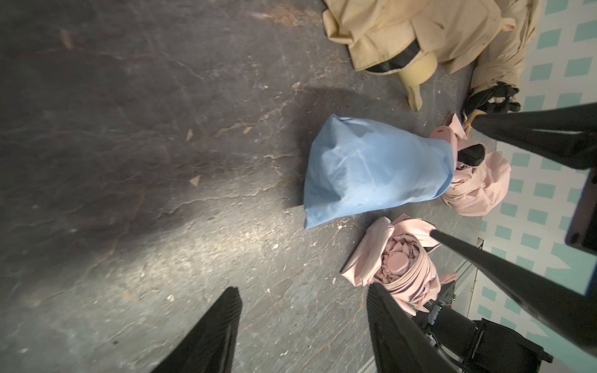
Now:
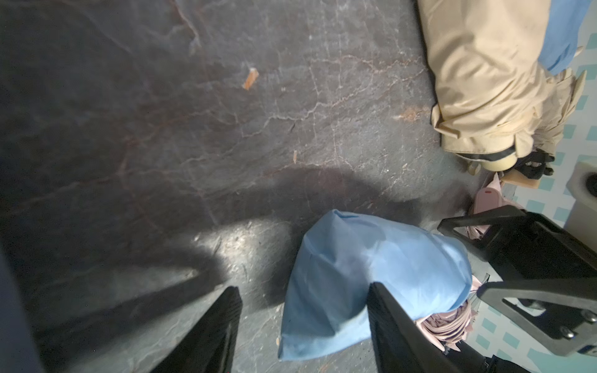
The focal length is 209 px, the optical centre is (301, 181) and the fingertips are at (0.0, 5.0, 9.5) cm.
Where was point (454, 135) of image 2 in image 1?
[349, 39]
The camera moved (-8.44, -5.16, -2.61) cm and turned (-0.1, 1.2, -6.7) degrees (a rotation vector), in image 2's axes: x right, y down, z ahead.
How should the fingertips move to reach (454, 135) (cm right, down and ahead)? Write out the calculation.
Match in image 1: (349, 39)
Lens distortion: small
Corrected for the turn = (349, 39) rotated by (0.1, -1.2, 6.7) degrees = (361, 46)
Parallax in x = 361 - 454 = -93 px
Pixels from centre = 361 - 301 = 60 px
Depth = (focal length * move right - pixels from centre * move ahead) / parallax = (209 * (-8.44) - 60 * (-2.61)) / (-93) = (-1763.96 - (-156.6)) / (-93) = -1607.36 / (-93) = 17.3 cm
Right of the camera ≈ 12.8 cm
Down from the camera ≈ -3.5 cm
Offset = (right, down, depth) - fingertips = (12.8, -3.5, 17.3) - (0.0, 5.0, 9.5) = (12.8, -8.5, 7.8) cm
Between the fingers? no
